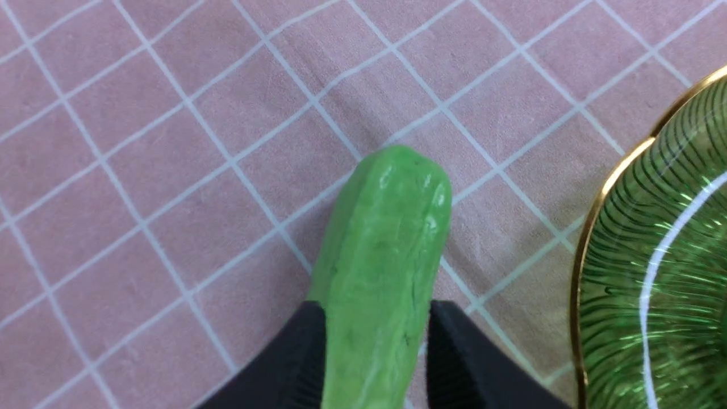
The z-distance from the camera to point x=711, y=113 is 21 cm.
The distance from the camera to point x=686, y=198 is 21 cm.
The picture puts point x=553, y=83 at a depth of 26 cm.
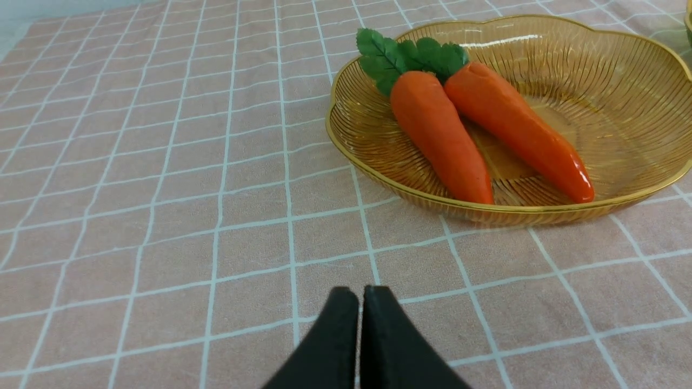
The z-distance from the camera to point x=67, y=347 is 25 cm.
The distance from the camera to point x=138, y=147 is 39 cm.
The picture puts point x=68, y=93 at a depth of 48 cm.
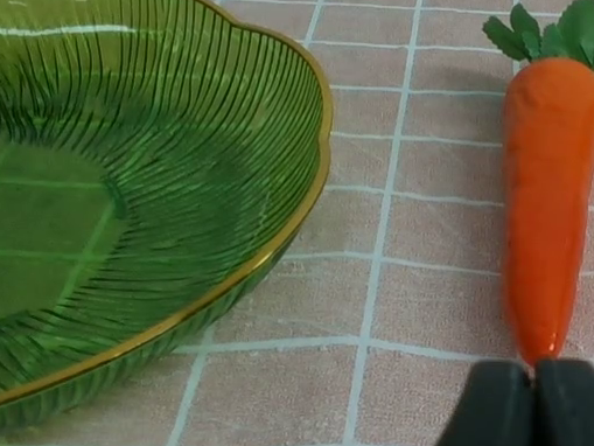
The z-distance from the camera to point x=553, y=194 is 34 cm.
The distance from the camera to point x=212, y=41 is 43 cm.
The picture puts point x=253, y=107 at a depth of 41 cm.
